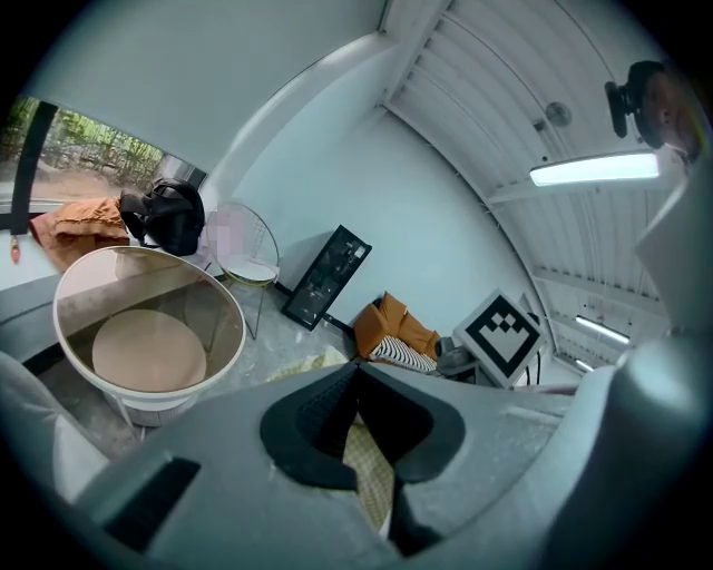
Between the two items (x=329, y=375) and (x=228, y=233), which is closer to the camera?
(x=329, y=375)

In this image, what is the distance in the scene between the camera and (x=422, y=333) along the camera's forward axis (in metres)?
2.135

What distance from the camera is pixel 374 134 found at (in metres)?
1.701

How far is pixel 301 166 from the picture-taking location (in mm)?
1334

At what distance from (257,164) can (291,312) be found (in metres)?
1.314

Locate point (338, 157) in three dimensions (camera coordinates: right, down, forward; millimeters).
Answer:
(-217, -1439, 1704)

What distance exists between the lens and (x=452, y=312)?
2.405 m

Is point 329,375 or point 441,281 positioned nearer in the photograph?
point 329,375

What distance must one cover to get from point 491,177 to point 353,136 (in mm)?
1940

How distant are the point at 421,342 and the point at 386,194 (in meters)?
1.952

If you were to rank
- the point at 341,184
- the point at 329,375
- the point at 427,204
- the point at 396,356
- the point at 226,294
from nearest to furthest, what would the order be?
1. the point at 329,375
2. the point at 226,294
3. the point at 396,356
4. the point at 341,184
5. the point at 427,204

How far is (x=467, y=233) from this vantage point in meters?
2.172

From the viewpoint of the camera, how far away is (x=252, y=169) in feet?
2.604

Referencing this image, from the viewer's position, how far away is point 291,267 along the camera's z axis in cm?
192.7

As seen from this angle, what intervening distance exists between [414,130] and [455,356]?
2748mm

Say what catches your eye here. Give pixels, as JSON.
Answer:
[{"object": "cloth", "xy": [370, 473]}, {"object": "basket", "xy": [70, 292]}]

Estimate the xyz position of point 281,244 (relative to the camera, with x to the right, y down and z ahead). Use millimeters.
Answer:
(-880, -419, 1841)

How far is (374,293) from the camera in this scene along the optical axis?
2.141 metres
